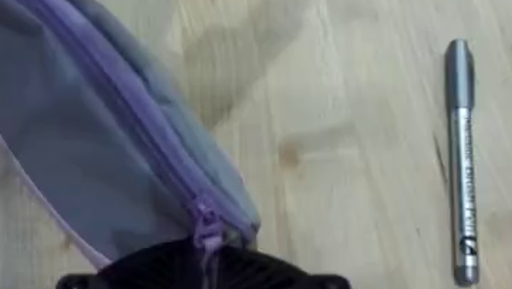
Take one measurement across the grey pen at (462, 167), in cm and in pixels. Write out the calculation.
Physical size ≈ 14.3 cm
Edges: (459, 40), (465, 285)
Size in the image = √((465 − 459)² + (285 − 40)²) = 245 px
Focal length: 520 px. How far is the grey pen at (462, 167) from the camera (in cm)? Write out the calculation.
Depth = focal length × physical size ÷ size in the image = 520 × 14.3 ÷ 245 = 30.4 cm
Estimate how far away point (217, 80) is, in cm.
30.5
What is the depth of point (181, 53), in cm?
31.0
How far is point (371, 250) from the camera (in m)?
0.28
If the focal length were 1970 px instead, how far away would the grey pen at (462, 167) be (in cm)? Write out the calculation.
Depth = focal length × physical size ÷ size in the image = 1970 × 14.3 ÷ 245 = 115.0 cm
